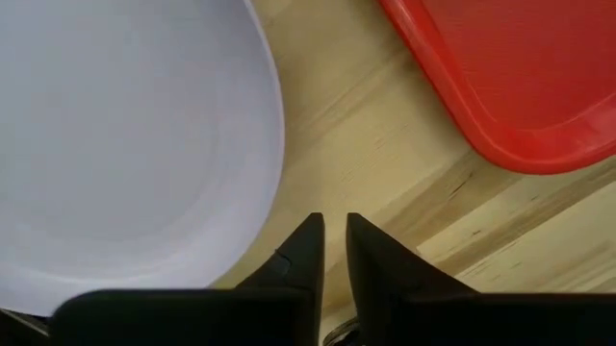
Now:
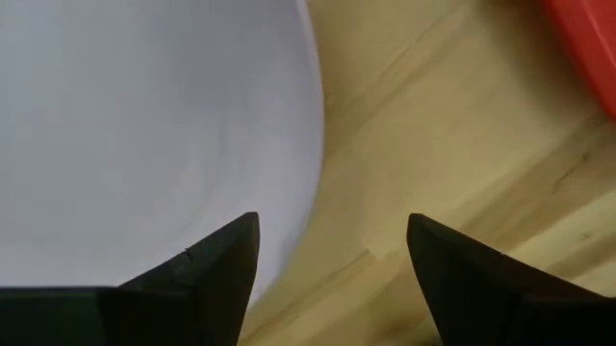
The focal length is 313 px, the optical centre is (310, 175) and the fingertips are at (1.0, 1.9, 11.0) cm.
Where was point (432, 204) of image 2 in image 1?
[366, 203]
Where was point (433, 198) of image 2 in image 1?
[367, 198]
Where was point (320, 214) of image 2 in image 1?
[282, 208]
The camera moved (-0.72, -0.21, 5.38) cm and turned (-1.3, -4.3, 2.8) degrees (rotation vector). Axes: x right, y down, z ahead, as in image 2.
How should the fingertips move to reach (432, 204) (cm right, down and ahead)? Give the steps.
Match in image 1: (366, 203)
Lens distortion: small
Without the rotation = (366, 203) rotated by (1.3, 4.3, -2.8) degrees = (392, 193)
Shift in x = 392 − 432 = -40 px
Pixels from centre = 392 − 310 = 82 px
Depth = (focal length × move right − pixels from centre × move ahead) ÷ shift = (313 × (-0.72) − 82 × 5.38) ÷ (-40) = (-225.36 − 441.16) ÷ (-40) = -666.52 ÷ (-40) = 16.7 cm
Right of the camera = (x − centre x) × depth ÷ focal length = (432 − 310) × 16.7 ÷ 313 = 6.5 cm
Down from the camera = (y − centre y) × depth ÷ focal length = (204 − 175) × 16.7 ÷ 313 = 1.5 cm
From the fingertips = (right, down, depth) − fingertips = (6.5, 1.5, 16.7) − (1.0, 1.9, 11.0) = (5.5, -0.4, 5.7) cm
Between the fingers? no
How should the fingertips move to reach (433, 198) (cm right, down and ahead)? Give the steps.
Match in image 1: (367, 198)
Lens distortion: small
Without the rotation = (367, 198) rotated by (1.3, 4.3, -2.8) degrees = (392, 188)
Shift in x = 392 − 433 = -41 px
Pixels from centre = 392 − 310 = 82 px
Depth = (focal length × move right − pixels from centre × move ahead) ÷ shift = (313 × (-0.72) − 82 × 5.38) ÷ (-41) = (-225.36 − 441.16) ÷ (-41) = -666.52 ÷ (-41) = 16.3 cm
Right of the camera = (x − centre x) × depth ÷ focal length = (433 − 310) × 16.3 ÷ 313 = 6.4 cm
Down from the camera = (y − centre y) × depth ÷ focal length = (198 − 175) × 16.3 ÷ 313 = 1.2 cm
From the fingertips = (right, down, depth) − fingertips = (6.4, 1.2, 16.3) − (1.0, 1.9, 11.0) = (5.4, -0.7, 5.3) cm
Between the fingers? no
